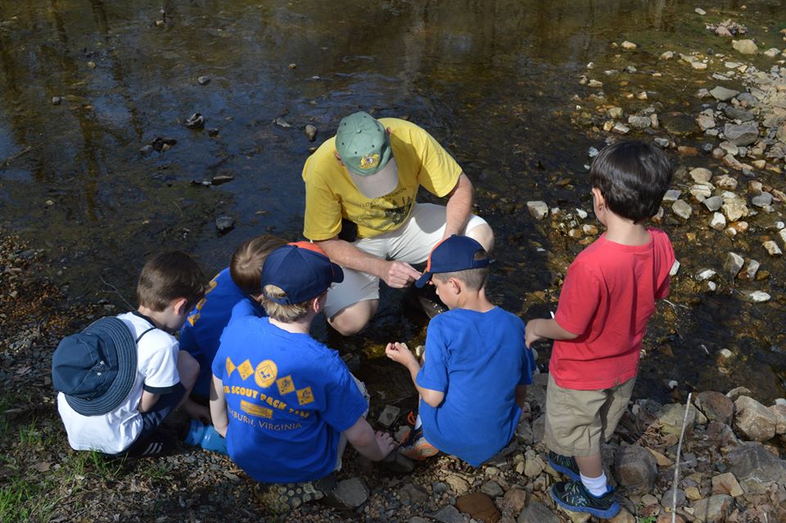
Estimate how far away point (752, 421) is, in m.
3.936
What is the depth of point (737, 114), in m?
7.281
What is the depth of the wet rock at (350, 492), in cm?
333.8
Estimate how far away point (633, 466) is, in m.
3.393
